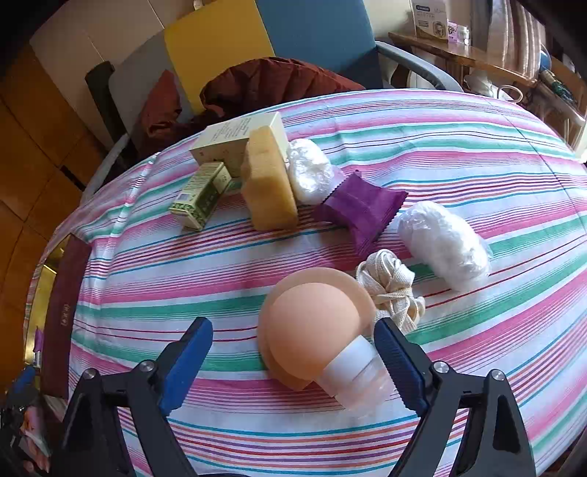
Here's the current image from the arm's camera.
the depth at the point at 388,109? I need it in inches. Round it. Number only.
Answer:
10
What's the camera's distance to the purple packet at 361,211? I need it in inches. Round it. Number only.
Answer:
6
At what distance from the camera does the peach mushroom-shaped puff at 312,325 appear? I need it in inches. Round it. Number only.
Answer:
4
need distance the peach mushroom-shaped puff at 312,325 to the yellow sponge at 270,184
I need it in inches. Round it. Number only.
Answer:
4
From this vantage point, how far off is the cream box at 235,141? I need it in inches. Round it. Number only.
Answer:
8
What's the camera's distance to the point at 408,260? I need it in inches. Round it. Number only.
Answer:
6
Estimate the real-world distance between the cream box at 235,141 and the purple packet at 361,211. I need it in inches. Round it. Number only.
Answer:
6
